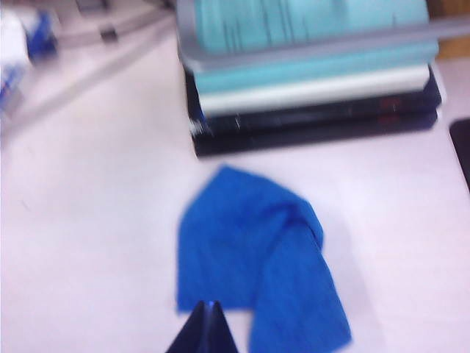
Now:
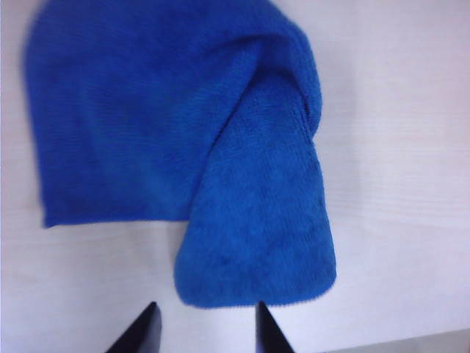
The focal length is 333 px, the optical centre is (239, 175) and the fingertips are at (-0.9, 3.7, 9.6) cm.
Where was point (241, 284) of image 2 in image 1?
[288, 341]
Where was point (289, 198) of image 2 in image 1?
[311, 282]
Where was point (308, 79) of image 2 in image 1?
[312, 221]
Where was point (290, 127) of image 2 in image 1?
[307, 244]
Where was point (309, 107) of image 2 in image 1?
[315, 235]
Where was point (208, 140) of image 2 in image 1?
[265, 255]
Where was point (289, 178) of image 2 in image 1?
[309, 270]
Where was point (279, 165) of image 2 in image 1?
[303, 263]
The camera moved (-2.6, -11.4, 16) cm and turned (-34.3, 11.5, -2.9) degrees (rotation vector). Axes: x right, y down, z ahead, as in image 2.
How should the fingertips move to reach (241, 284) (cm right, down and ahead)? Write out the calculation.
Match in image 1: (288, 341)
Lens distortion: small
Without the rotation = (288, 341) rotated by (34.3, -11.5, 2.9) degrees = (215, 129)
Shift in y = 129 - 284 = -155 px
Pixels from centre = 129 - 175 = -46 px
Depth = (focal length · move down - pixels from centre · move ahead) / shift = (333 · (-11.4) - (-46) · 16) / (-155) = (-3796.2 - (-736)) / (-155) = -3060.2 / (-155) = 19.7 cm
Right of the camera = (x - centre x) · depth / focal length = (241 - 239) · 19.7 / 333 = 0.1 cm
Down from the camera = (y - centre y) · depth / focal length = (284 - 175) · 19.7 / 333 = 6.4 cm
Offset = (right, down, depth) - fingertips = (0.1, 6.4, 19.7) - (-0.9, 3.7, 9.6) = (1.0, 2.7, 10.1) cm
Between the fingers? no
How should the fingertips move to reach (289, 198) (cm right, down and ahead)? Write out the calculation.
Match in image 1: (311, 282)
Lens distortion: small
Without the rotation = (311, 282) rotated by (34.3, -11.5, 2.9) degrees = (241, 77)
Shift in y = 77 - 198 = -121 px
Pixels from centre = 77 - 175 = -98 px
Depth = (focal length · move down - pixels from centre · move ahead) / shift = (333 · (-11.4) - (-98) · 16) / (-121) = (-3796.2 - (-1568)) / (-121) = -2228.2 / (-121) = 18.4 cm
Right of the camera = (x - centre x) · depth / focal length = (289 - 239) · 18.4 / 333 = 2.8 cm
Down from the camera = (y - centre y) · depth / focal length = (198 - 175) · 18.4 / 333 = 1.3 cm
Offset = (right, down, depth) - fingertips = (2.8, 1.3, 18.4) - (-0.9, 3.7, 9.6) = (3.7, -2.4, 8.8) cm
Between the fingers? no
